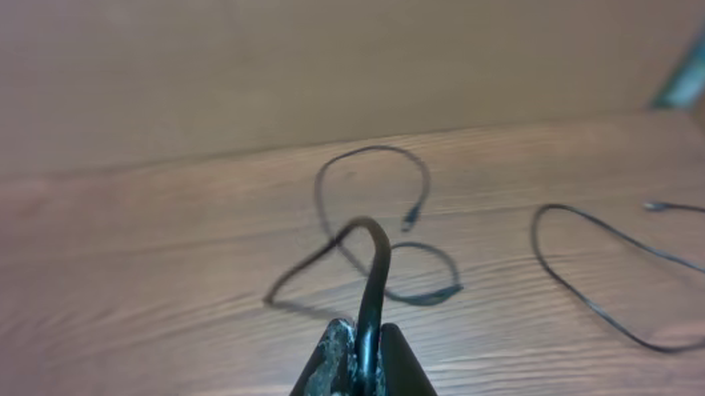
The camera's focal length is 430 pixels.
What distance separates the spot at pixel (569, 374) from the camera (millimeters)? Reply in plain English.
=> Along the camera's viewing axis, the spot at pixel (569, 374) is 506 mm out.
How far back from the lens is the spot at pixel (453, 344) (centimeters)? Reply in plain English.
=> The distance between the lens and the spot at pixel (453, 344) is 54 cm.
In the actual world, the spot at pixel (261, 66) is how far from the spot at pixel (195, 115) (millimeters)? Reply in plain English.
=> A straight line from the spot at pixel (261, 66) to the spot at pixel (195, 115) would be 143 mm long.
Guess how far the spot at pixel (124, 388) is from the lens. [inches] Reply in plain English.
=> From where the picture was taken, the spot at pixel (124, 388) is about 21 in away.
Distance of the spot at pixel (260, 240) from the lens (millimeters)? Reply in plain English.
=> Measured from the camera, the spot at pixel (260, 240) is 647 mm away.
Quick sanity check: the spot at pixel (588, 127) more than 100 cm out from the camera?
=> no
